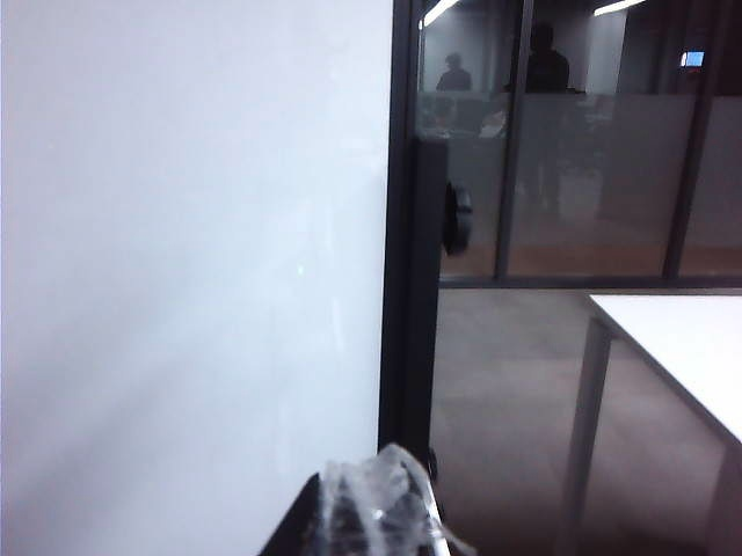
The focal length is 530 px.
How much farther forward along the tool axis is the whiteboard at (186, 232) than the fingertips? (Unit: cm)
24.4 centimeters.
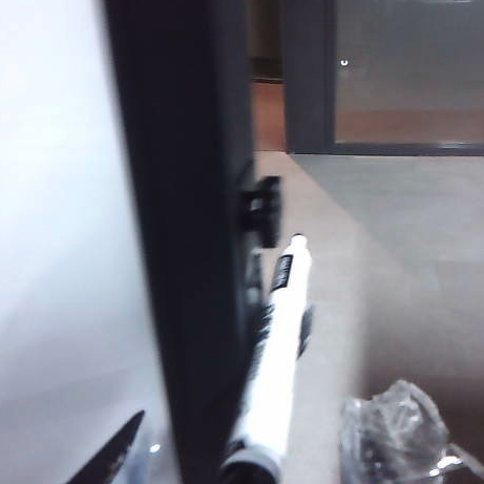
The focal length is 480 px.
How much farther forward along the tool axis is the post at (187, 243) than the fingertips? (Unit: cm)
6.0 centimeters.
